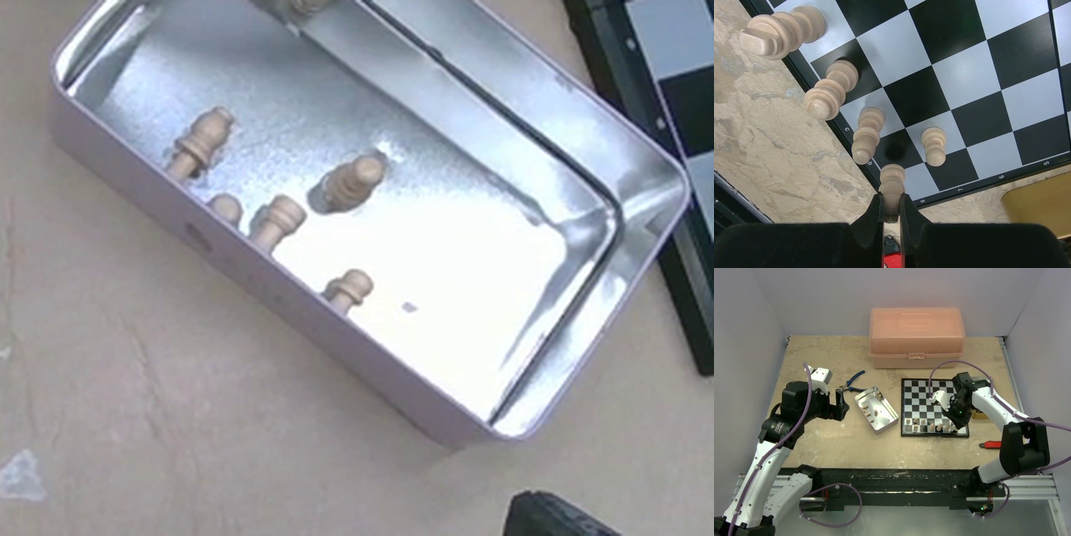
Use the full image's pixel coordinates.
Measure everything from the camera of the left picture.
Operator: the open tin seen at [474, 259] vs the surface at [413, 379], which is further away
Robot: The open tin seen at [474, 259].
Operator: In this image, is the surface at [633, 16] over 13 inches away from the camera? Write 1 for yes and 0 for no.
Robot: 1
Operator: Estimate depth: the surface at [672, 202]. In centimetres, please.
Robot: 38.4 centimetres.
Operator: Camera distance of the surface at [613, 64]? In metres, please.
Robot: 0.423 metres.
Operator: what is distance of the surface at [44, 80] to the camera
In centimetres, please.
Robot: 37.7 centimetres.
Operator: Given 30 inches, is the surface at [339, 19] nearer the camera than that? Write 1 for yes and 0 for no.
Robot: 1
